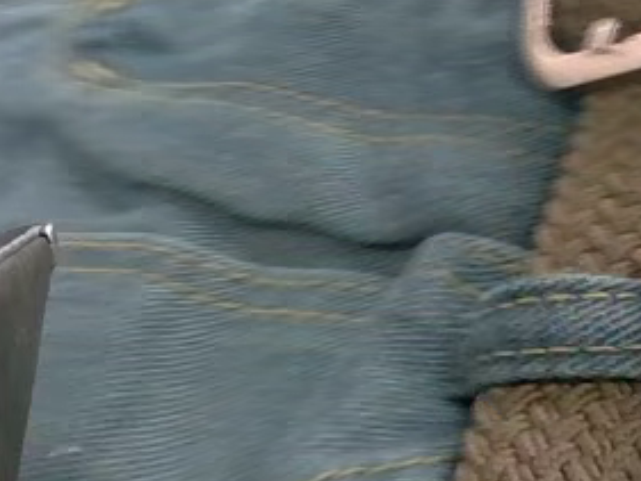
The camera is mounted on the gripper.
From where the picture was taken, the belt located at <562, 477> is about 9.5cm away.
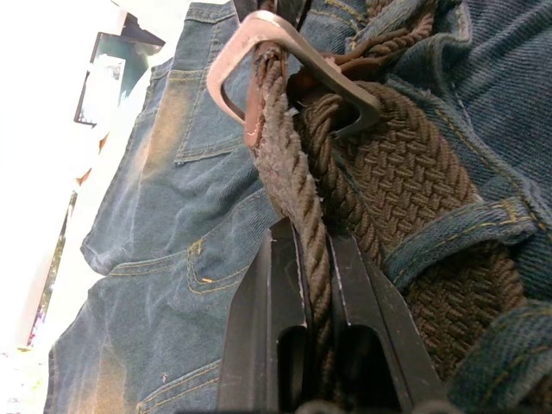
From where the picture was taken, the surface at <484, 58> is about 11.8cm away.
